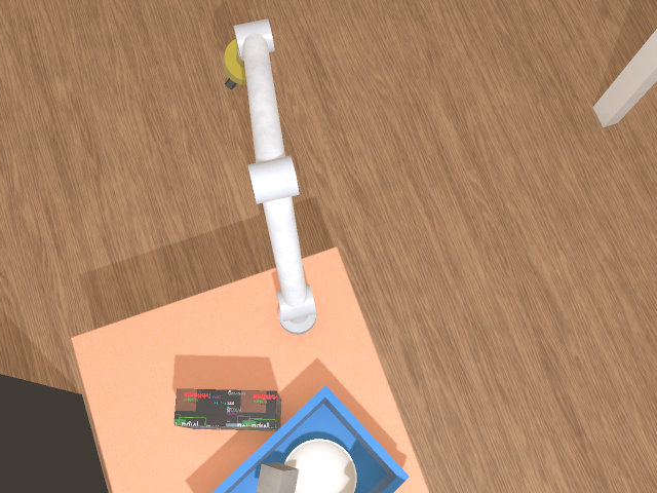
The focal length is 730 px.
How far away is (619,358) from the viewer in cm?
212.4

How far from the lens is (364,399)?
1.388 m

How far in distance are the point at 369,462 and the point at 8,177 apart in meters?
1.493

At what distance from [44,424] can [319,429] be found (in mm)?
709

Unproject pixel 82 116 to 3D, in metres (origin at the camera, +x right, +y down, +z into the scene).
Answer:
(-0.764, -0.404, 2.292)

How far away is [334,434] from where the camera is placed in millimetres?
1366

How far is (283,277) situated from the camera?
3.903ft

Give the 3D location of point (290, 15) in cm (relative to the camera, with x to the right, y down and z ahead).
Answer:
(-12.6, -75.4, 240.5)

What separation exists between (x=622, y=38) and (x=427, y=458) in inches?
59.03

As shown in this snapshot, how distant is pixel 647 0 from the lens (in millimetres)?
2452

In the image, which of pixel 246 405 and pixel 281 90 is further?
pixel 281 90

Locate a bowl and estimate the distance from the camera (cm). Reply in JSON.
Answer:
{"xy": [322, 467], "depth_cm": 134.6}

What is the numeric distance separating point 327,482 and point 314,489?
2.7 cm

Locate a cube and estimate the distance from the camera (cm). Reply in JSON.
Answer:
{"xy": [277, 479], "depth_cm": 124.9}

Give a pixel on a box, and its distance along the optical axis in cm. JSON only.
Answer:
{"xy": [228, 410], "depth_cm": 117.9}

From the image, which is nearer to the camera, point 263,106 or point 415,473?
point 263,106

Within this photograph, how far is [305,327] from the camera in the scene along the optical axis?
1387 millimetres

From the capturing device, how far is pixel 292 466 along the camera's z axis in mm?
1332

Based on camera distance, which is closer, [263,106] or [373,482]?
[263,106]

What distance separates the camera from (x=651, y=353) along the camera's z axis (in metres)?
2.130
